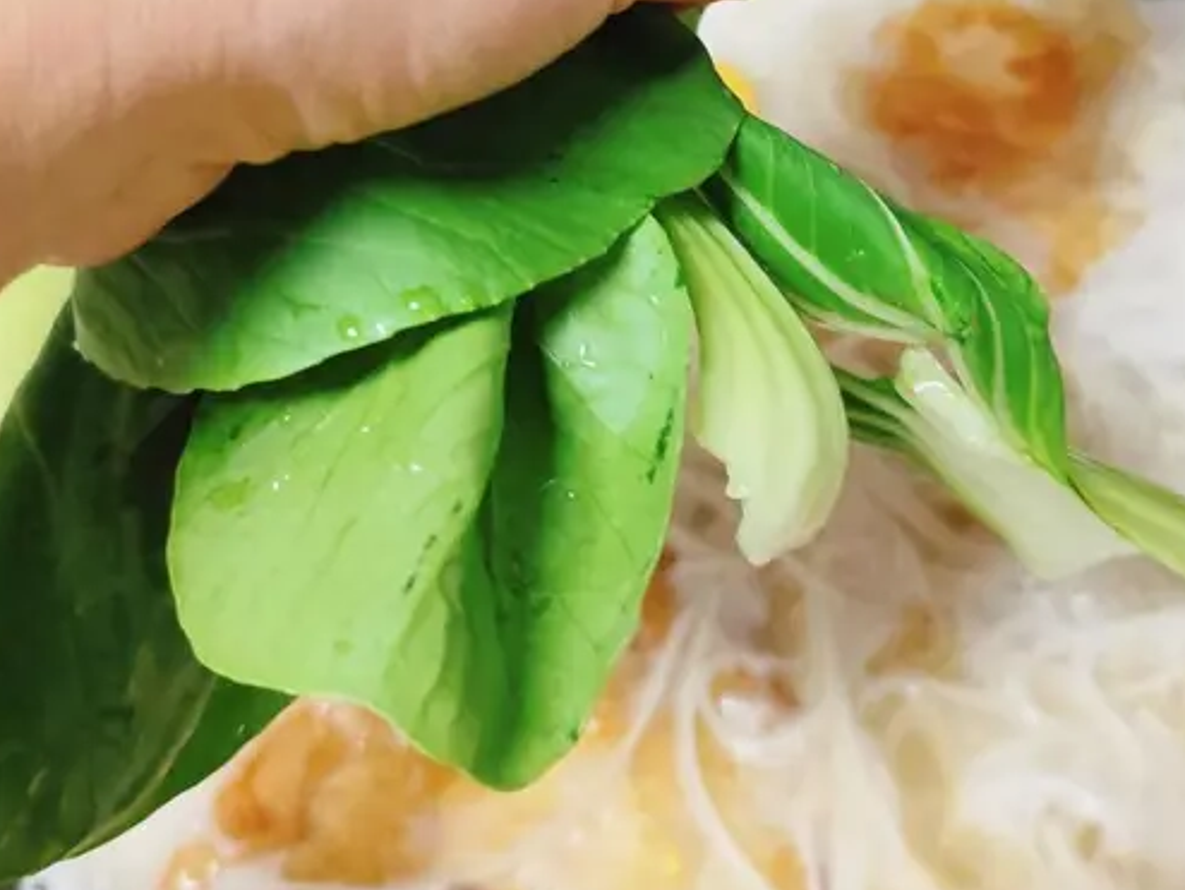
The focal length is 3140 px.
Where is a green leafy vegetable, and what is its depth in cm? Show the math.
Position in the image: (411, 219)
Endpoints: (89, 353), (728, 94)
Size in the image = sqrt((728 - 89)^2 + (353 - 94)^2) = 689 px
Real size: about 8.9 cm
Distance = focal length * real size / size in the image = 3140 * 8.9 / 689 = 40.6 cm
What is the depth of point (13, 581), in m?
0.435
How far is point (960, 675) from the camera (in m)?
0.580
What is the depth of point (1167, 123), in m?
0.656
